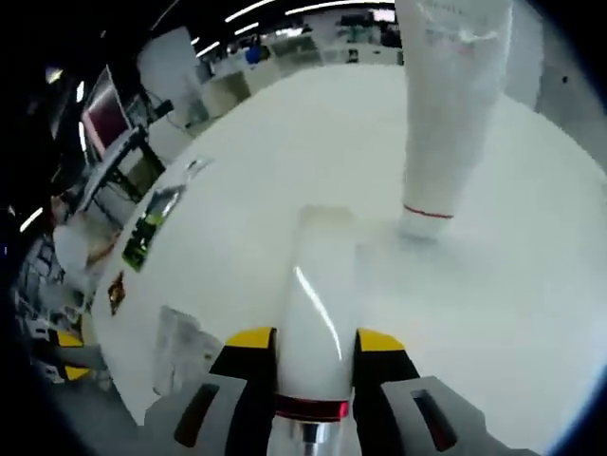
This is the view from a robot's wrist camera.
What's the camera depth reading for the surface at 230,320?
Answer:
roughly 14.5 centimeters
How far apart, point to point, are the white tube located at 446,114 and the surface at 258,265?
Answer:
roughly 16.9 centimeters
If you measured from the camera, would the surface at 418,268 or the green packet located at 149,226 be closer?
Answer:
the surface at 418,268
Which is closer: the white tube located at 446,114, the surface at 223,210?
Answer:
the white tube located at 446,114
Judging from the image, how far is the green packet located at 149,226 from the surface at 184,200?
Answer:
roughly 8.4 centimeters
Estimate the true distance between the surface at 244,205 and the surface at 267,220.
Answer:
roughly 4.4 centimeters
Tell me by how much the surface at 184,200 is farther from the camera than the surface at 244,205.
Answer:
roughly 4.3 centimeters
